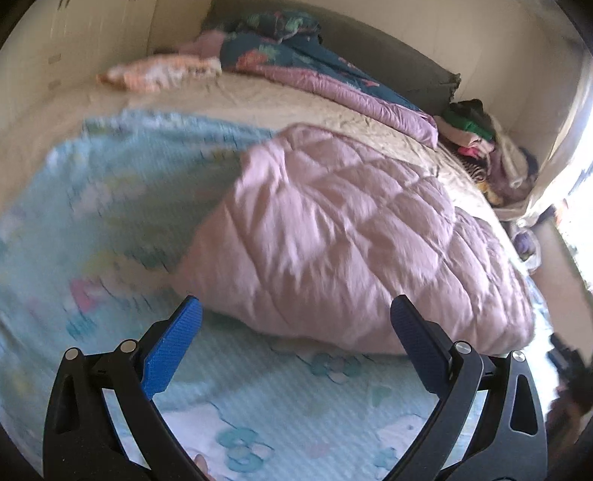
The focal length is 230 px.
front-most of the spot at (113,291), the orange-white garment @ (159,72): The spot at (113,291).
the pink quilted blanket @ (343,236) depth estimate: 17 cm.
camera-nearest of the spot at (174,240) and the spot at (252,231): The spot at (252,231).
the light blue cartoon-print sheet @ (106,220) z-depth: 20 cm.
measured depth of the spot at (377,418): 16 cm.
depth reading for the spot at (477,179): 124 cm.
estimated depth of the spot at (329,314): 15 cm.
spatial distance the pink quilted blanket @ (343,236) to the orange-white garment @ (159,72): 87 cm.
